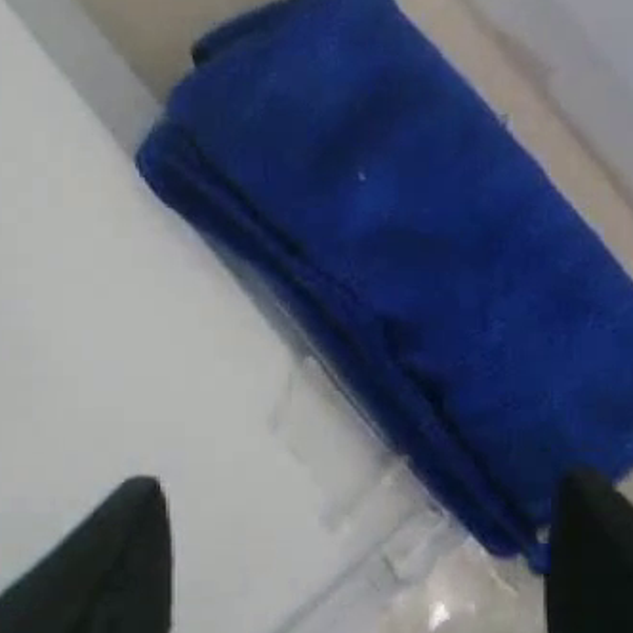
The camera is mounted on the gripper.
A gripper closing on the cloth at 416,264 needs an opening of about 7.0 cm.
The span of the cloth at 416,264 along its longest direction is 14.3 cm.
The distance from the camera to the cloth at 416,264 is 21.5 cm.
